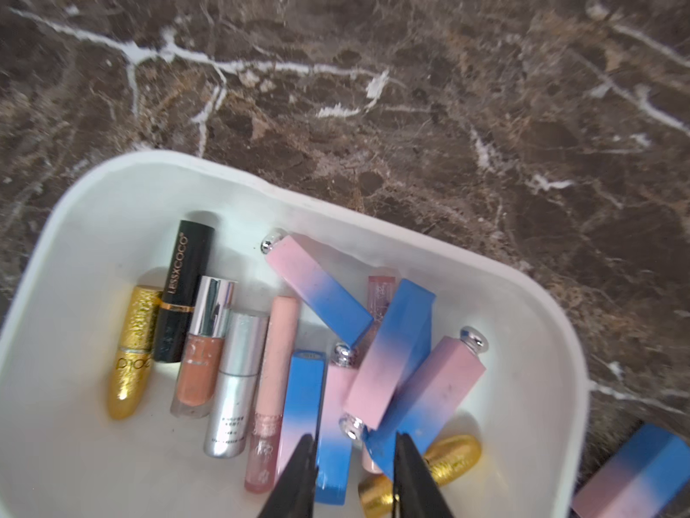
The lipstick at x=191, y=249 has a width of 0.7 inches.
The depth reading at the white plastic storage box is 5.6 inches.
